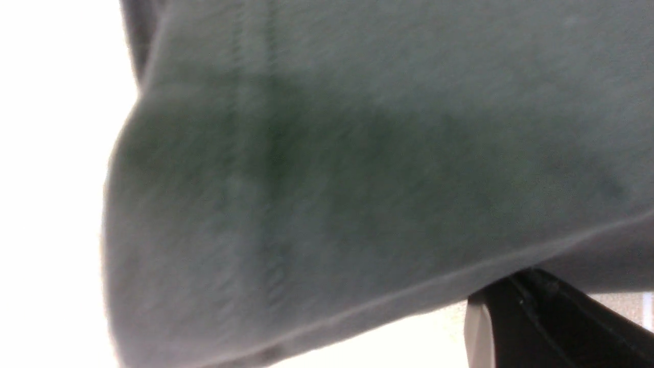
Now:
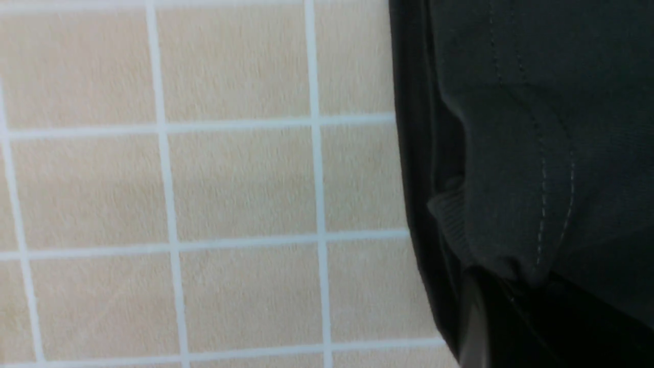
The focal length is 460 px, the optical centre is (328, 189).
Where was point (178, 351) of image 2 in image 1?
out of view
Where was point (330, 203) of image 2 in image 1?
out of view
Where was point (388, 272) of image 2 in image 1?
out of view
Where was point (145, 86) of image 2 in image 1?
out of view
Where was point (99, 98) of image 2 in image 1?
out of view
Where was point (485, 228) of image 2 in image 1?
moved
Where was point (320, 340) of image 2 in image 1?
out of view
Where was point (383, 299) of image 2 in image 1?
out of view
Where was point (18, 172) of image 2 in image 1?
out of view
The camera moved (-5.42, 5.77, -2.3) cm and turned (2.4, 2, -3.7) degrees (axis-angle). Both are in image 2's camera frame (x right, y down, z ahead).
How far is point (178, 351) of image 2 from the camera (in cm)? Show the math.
Match in image 1: out of view, so can't triangulate
Estimated depth ≈ 15.4 cm
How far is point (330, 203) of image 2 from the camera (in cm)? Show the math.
Match in image 1: out of view, so can't triangulate
Estimated depth ≈ 14.8 cm
